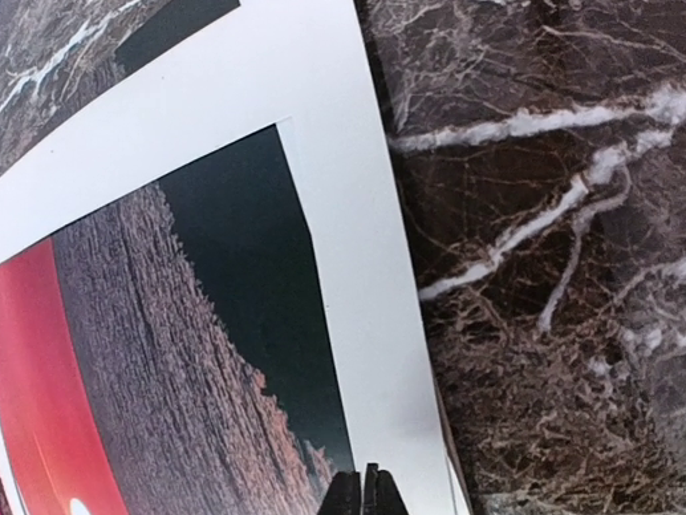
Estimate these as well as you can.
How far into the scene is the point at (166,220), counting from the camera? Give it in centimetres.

15.2 cm

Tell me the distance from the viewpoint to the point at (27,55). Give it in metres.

0.223 m

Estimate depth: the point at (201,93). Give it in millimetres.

148 mm

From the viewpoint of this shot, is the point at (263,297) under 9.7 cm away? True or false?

false

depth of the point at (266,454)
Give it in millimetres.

133 mm

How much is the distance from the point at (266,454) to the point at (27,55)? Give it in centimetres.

27.6 cm

